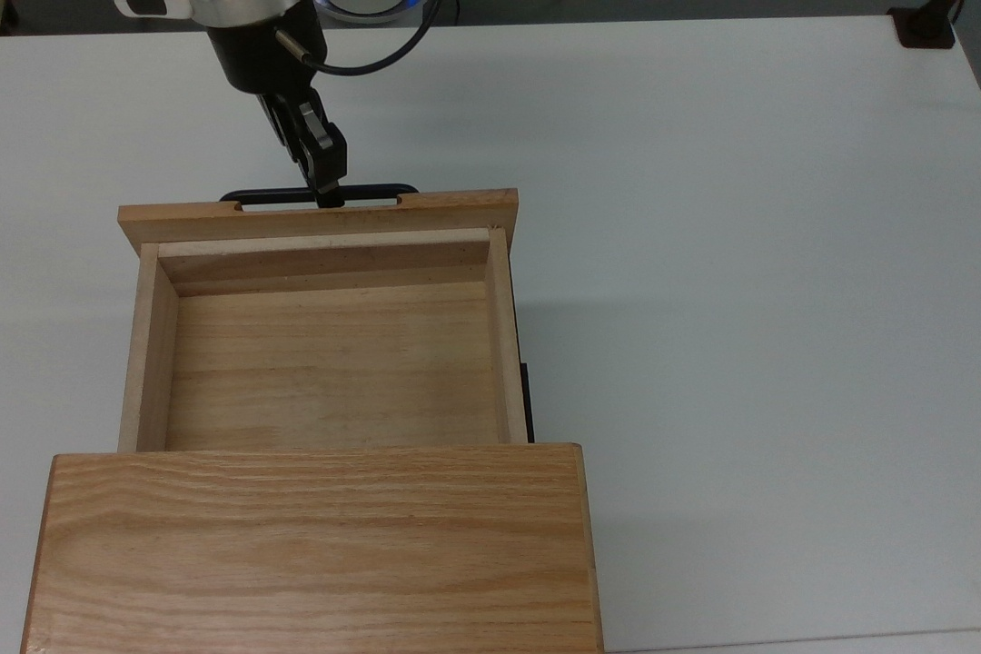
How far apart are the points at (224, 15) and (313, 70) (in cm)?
7.4
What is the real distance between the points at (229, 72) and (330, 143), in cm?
8.2
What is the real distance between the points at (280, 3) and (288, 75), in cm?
5.2
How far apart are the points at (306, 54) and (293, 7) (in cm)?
3.1
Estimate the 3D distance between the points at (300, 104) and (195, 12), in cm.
9.0
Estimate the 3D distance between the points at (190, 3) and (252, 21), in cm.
4.1
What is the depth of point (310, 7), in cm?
54.3
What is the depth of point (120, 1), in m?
0.533
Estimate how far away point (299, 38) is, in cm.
53.8
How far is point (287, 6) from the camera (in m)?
0.513
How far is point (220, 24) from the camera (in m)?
0.511
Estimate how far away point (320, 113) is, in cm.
57.4
